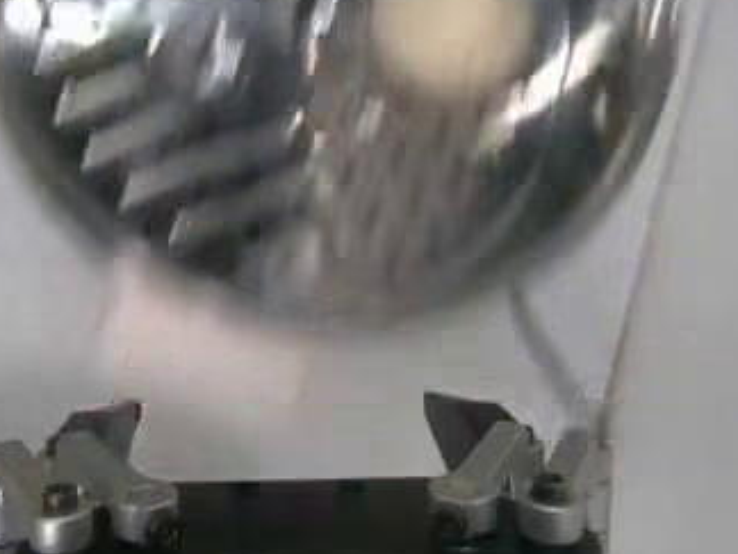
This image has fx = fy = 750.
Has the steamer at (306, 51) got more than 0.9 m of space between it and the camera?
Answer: no
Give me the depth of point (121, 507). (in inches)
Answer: 5.8 in
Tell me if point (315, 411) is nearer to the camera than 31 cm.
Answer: no
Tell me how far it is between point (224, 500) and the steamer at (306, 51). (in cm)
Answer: 23.8 cm
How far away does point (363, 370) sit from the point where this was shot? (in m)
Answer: 0.512 m
